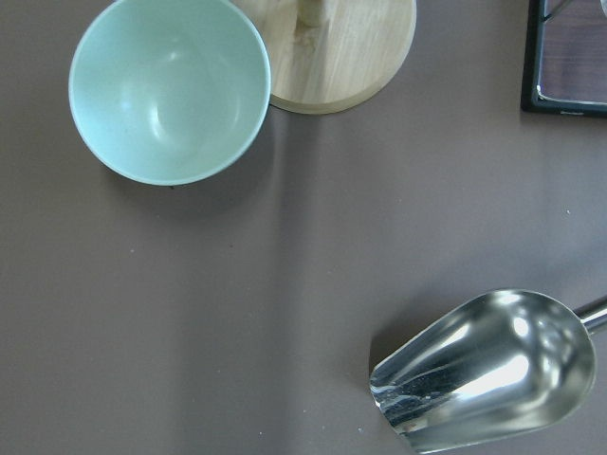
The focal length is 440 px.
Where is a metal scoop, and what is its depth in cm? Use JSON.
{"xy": [500, 369], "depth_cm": 30.4}
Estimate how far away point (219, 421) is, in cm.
33.7
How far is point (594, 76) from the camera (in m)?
0.32
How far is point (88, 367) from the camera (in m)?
0.34
